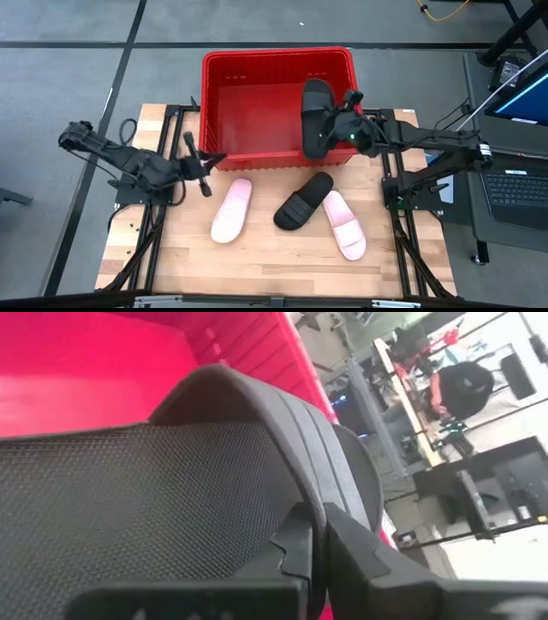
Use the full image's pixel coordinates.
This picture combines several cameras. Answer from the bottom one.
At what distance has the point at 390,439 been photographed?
288.1 cm

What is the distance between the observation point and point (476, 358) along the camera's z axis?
302.8 cm

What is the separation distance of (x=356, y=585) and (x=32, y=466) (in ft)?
0.391

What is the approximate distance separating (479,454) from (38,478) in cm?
339.2

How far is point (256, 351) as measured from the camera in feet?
1.695

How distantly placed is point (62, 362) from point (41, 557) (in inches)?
15.77

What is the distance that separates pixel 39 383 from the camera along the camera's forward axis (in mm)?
375

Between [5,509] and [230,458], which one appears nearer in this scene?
[5,509]

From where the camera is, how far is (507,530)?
2.375m

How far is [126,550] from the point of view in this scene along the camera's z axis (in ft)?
0.366

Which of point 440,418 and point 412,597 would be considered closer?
point 412,597

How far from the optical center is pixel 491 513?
262.5cm

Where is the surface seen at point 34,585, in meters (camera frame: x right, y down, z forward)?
(-0.076, 0.038, 0.098)

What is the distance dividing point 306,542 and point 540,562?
4.880 meters

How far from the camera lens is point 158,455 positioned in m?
0.130

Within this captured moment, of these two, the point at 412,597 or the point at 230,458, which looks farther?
the point at 230,458

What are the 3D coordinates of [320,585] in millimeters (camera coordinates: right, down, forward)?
(13, 34, 85)
